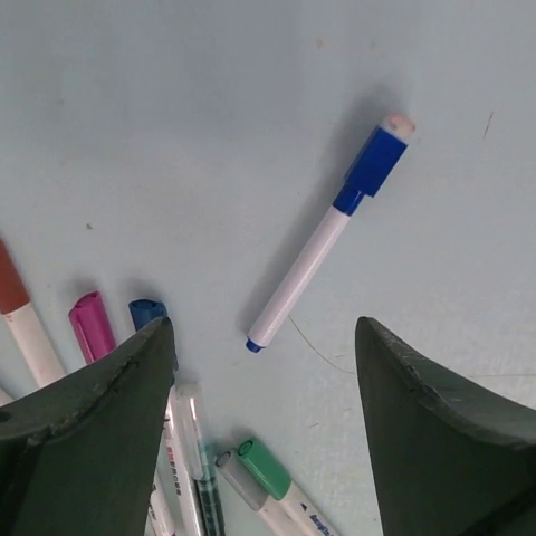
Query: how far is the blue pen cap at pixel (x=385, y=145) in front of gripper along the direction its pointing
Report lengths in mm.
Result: 61 mm
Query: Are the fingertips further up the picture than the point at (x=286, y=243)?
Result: no
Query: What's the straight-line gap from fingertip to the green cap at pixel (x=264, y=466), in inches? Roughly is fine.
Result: 4 in
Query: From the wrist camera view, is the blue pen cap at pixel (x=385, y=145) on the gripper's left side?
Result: no
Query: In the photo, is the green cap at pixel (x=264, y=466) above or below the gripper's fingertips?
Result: below
